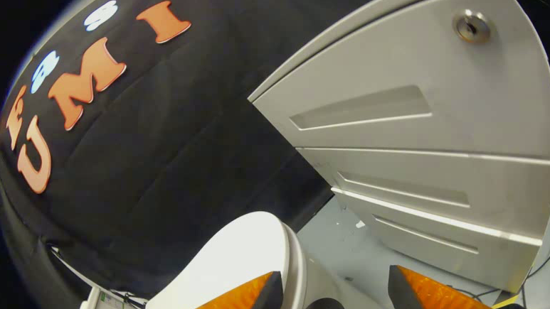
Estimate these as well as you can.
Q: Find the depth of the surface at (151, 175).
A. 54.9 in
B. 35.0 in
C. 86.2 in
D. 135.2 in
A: B
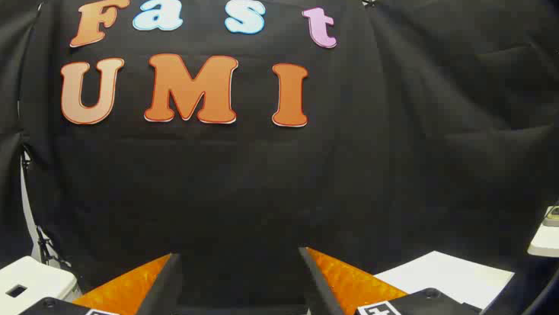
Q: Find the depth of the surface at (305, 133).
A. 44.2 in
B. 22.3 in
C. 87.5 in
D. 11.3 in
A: A
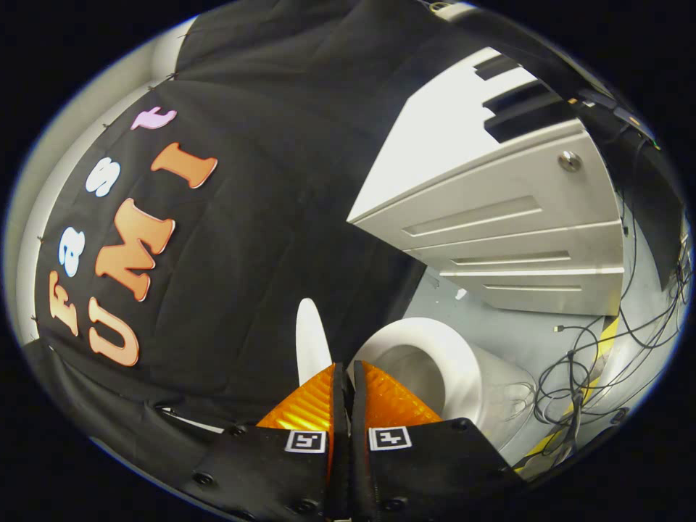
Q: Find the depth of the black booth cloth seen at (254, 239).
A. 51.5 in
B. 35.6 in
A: B
